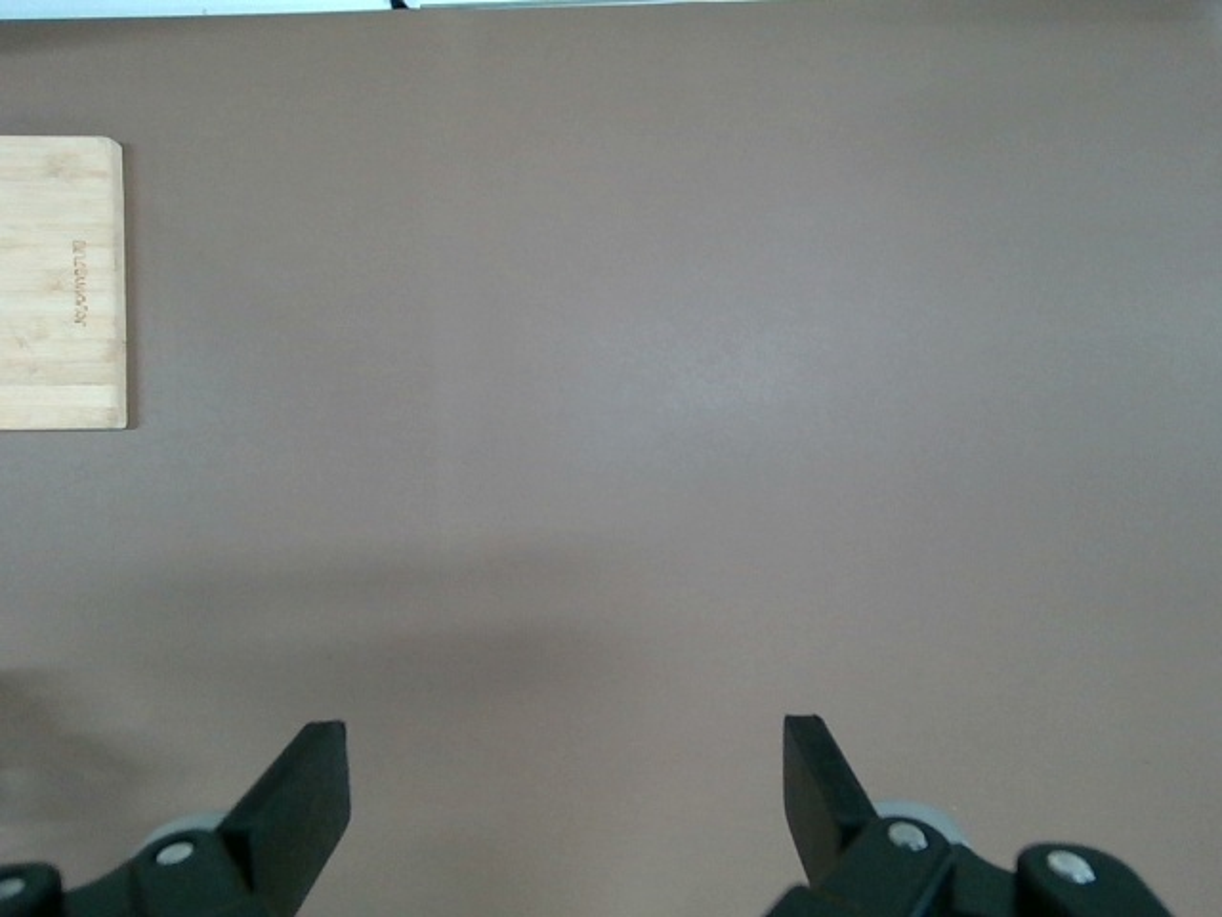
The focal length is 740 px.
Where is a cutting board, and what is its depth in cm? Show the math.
Location: (62, 182)
Edge pixels: (63, 138), (63, 428)
Size in the image = 428 - 138 = 290 px
Physical size ≈ 23.6 cm
Distance = focal length · physical size / size in the image = 740 · 23.6 / 290 = 60.2 cm
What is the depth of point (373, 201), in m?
0.618
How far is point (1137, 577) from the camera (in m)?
0.636
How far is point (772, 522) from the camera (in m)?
0.630
